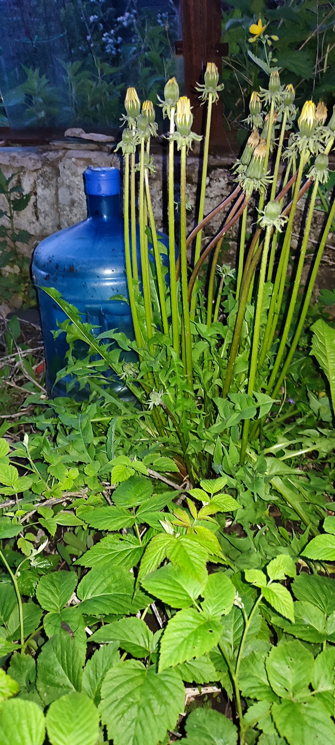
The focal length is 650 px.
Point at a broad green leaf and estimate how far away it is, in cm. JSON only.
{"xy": [59, 668], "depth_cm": 71.8}
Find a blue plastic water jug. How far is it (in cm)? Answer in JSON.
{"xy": [86, 275], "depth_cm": 126.7}
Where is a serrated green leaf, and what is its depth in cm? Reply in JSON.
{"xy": [188, 637], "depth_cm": 65.4}
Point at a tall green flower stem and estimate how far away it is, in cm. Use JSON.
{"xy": [173, 240], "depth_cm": 91.0}
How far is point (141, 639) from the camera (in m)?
0.731
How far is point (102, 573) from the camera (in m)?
0.793
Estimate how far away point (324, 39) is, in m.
1.570
